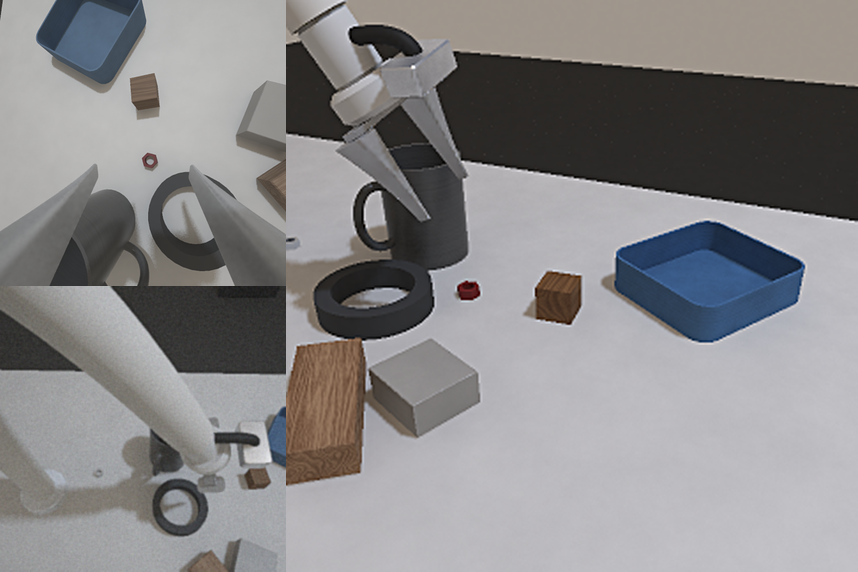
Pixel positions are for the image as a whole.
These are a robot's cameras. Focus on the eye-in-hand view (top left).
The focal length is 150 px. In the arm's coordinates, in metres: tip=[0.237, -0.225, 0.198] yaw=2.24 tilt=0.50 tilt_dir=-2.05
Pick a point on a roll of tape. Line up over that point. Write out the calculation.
Roll of tape: at (171, 243)
Where the gripper would land: (159, 165)
Gap right in the picture ≈ 0.016 m
Gap up in the picture ≈ -0.089 m
Picture right, in the arm's axes = (cos(yaw), sin(yaw)) = (cos(2.24), sin(2.24)) = (-0.620, 0.784)
Picture up, in the arm's axes = (-sin(yaw), cos(yaw)) = (-0.784, -0.620)
Move = gap right · picture right + gap up · picture up = 0.016 · (-0.620, 0.784) + (-0.089) · (-0.784, -0.620) = (0.060, 0.068) m
Goal = tip + move = (0.237, -0.225) + (0.060, 0.068) = (0.297, -0.157) m
Distance to move = √(0.060² + 0.068²) = 0.091 m
Lined up to begin with (within 0.02 m)? 0.091 ≥ 0.02, so no
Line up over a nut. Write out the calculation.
Nut: at (146, 163)
Where the gripper would land: (159, 165)
Gap right in the picture ≈ -0.017 m
Gap up in the picture ≈ 0.002 m
Picture right, in the arm's axes = (cos(yaw), sin(yaw)) = (cos(2.24), sin(2.24)) = (-0.620, 0.784)
Picture up, in the arm's axes = (-sin(yaw), cos(yaw)) = (-0.784, -0.620)
Move = gap right · picture right + gap up · picture up = -0.017 · (-0.620, 0.784) + 0.002 · (-0.784, -0.620) = (0.009, -0.015) m
Goal = tip + move = (0.237, -0.225) + (0.009, -0.015) = (0.246, -0.240) m
Distance to move = √(0.009² + (-0.015)²) = 0.017 m
Lined up to begin with (within 0.02 m)? 0.017 < 0.02, so yes
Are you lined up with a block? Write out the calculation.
Block: at (144, 92)
Where the gripper would land: (159, 165)
Gap right in the picture ≈ -0.016 m
Gap up in the picture ≈ 0.094 m
Picture right, in the arm's axes = (cos(yaw), sin(yaw)) = (cos(2.24), sin(2.24)) = (-0.620, 0.784)
Picture up, in the arm's axes = (-sin(yaw), cos(yaw)) = (-0.784, -0.620)
Move = gap right · picture right + gap up · picture up = -0.016 · (-0.620, 0.784) + 0.094 · (-0.784, -0.620) = (-0.064, -0.071) m
Goal = tip + move = (0.237, -0.225) + (-0.064, -0.071) = (0.173, -0.296) m
Distance to move = √((-0.064)² + (-0.071)²) = 0.096 m
Lined up (within 0.02 m)? 0.096 ≥ 0.02, so no
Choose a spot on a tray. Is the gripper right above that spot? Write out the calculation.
Tray: at (92, 34)
Where the gripper would land: (159, 165)
Gap right in the picture ≈ -0.116 m
Gap up in the picture ≈ 0.222 m
Picture right, in the arm's axes = (cos(yaw), sin(yaw)) = (cos(2.24), sin(2.24)) = (-0.620, 0.784)
Picture up, in the arm's axes = (-sin(yaw), cos(yaw)) = (-0.784, -0.620)
Move = gap right · picture right + gap up · picture up = -0.116 · (-0.620, 0.784) + 0.222 · (-0.784, -0.620) = (-0.102, -0.229) m
Goal = tip + move = (0.237, -0.225) + (-0.102, -0.229) = (0.135, -0.454) m
Distance to move = √((-0.102)² + (-0.229)²) = 0.251 m
Lined up (within 0.02 m)? 0.251 ≥ 0.02, so no
